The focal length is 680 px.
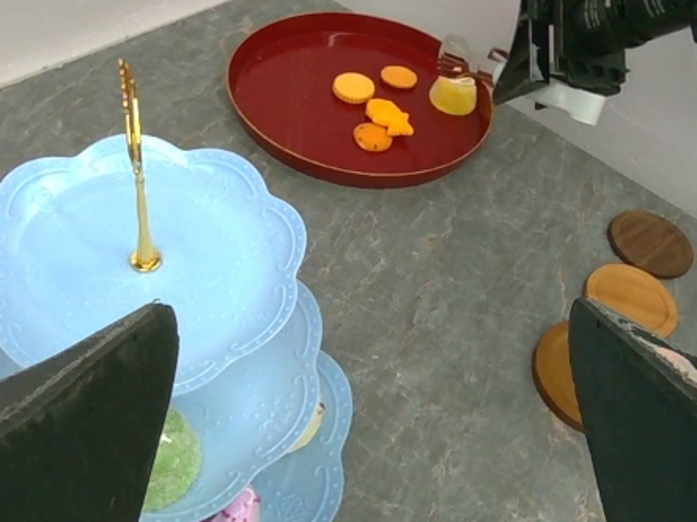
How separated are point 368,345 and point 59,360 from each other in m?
0.464

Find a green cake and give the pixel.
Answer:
(164,458)

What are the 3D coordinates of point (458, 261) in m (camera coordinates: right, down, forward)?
(0.105, 0.001, 0.640)

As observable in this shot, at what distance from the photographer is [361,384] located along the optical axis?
0.543m

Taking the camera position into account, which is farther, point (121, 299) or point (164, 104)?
point (164, 104)

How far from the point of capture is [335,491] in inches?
18.26

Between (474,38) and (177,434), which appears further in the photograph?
(474,38)

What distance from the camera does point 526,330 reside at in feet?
1.963

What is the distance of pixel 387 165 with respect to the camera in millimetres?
707

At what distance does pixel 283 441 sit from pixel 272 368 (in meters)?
0.050

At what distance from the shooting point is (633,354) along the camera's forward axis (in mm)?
110

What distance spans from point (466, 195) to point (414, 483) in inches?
12.42

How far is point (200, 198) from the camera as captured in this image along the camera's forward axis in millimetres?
363

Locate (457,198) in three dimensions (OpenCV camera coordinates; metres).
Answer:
(0.112, -0.064, 0.696)

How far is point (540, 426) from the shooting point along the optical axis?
53.8 cm

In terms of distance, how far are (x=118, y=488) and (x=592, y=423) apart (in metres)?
0.088

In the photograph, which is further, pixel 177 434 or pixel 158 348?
pixel 177 434

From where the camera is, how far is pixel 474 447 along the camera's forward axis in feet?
1.708
